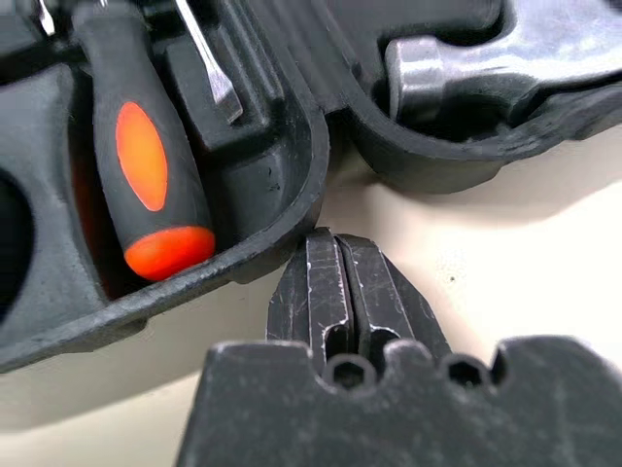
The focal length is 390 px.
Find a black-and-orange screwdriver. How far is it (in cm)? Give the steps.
Location: (154, 194)
Opposite edges: (96, 149), (181, 123)
Apparent size = sqrt((181 - 96)^2 + (149 - 123)^2) = 89 px
True size ≈ 2.3 cm
Distance from the camera = focal length * true size / apparent size = 390 * 2.3 / 89 = 10.1 cm
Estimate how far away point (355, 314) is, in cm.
6.8
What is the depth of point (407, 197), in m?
0.12
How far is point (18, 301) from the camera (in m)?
0.09
